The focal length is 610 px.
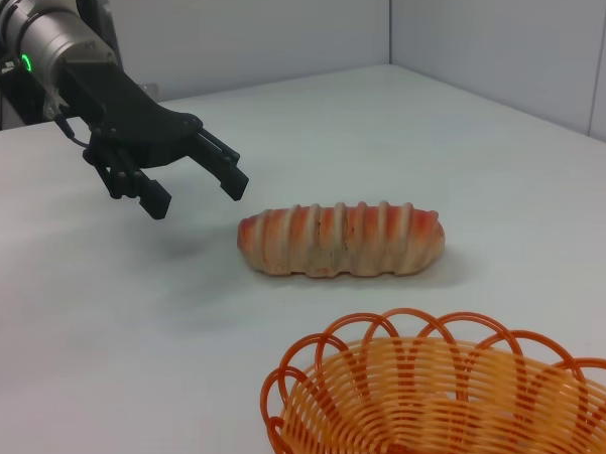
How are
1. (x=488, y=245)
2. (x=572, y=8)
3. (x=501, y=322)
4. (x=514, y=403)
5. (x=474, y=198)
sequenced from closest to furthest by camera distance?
(x=514, y=403), (x=501, y=322), (x=488, y=245), (x=474, y=198), (x=572, y=8)

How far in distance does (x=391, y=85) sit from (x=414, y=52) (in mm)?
86

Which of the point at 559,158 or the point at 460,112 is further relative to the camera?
the point at 460,112

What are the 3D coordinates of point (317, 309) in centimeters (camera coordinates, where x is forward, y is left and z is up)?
(39.8, -0.9, -5.4)

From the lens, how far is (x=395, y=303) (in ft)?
1.292

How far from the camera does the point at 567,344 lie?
34.4cm

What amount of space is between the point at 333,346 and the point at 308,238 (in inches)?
3.37

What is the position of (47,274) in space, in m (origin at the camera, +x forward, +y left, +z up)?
(0.469, 0.193, -0.036)

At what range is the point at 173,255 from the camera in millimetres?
480

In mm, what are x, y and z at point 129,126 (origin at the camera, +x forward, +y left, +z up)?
(396, 112, 65)

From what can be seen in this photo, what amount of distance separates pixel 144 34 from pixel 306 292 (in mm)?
595

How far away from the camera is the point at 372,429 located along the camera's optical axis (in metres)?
0.295

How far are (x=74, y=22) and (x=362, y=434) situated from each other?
0.343 meters

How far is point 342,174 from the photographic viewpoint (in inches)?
23.59

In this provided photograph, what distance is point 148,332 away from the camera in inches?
15.42

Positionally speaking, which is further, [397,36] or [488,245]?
[397,36]

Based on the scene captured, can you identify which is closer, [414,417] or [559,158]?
[414,417]

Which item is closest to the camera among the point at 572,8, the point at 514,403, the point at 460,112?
the point at 514,403

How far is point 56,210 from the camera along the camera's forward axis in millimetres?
573

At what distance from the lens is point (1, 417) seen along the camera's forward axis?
333mm

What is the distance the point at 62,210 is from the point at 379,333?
34.7cm

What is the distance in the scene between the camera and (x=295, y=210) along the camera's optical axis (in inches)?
17.10

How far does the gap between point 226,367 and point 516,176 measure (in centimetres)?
34.1
